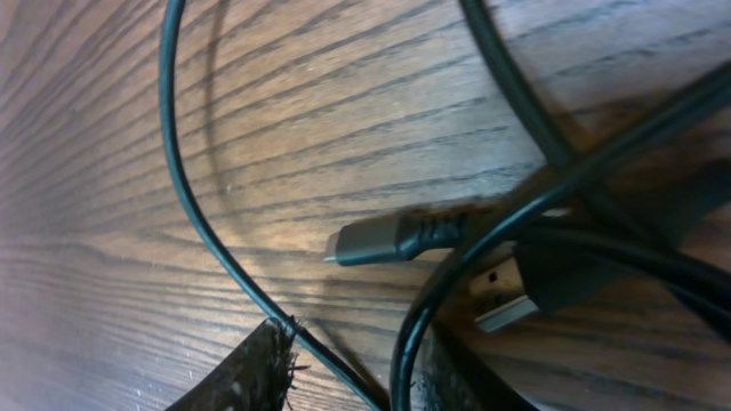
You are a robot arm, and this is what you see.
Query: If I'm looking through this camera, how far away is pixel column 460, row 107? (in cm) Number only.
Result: 8.3
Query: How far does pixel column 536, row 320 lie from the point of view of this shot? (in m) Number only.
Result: 0.084
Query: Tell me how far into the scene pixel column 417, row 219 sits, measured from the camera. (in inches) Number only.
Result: 3.4
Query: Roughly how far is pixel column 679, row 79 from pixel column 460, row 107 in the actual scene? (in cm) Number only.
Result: 3.8
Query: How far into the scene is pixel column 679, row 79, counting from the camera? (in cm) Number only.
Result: 6.4
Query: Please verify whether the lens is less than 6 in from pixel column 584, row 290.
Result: yes
